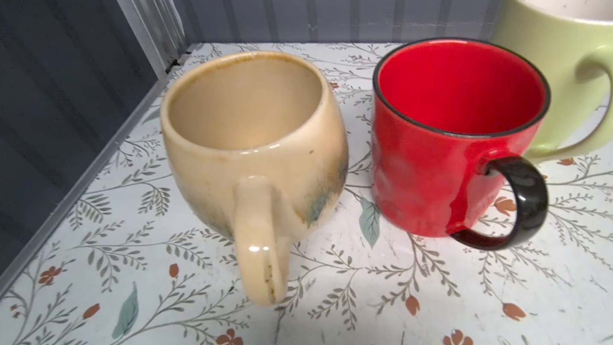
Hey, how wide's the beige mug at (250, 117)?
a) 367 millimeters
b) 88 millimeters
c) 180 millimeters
b)
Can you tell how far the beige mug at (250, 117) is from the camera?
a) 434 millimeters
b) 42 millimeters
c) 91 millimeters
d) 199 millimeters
d)
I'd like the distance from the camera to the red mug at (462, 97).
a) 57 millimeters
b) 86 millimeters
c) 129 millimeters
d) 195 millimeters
d)
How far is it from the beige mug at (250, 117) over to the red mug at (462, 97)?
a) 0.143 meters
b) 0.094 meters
a)
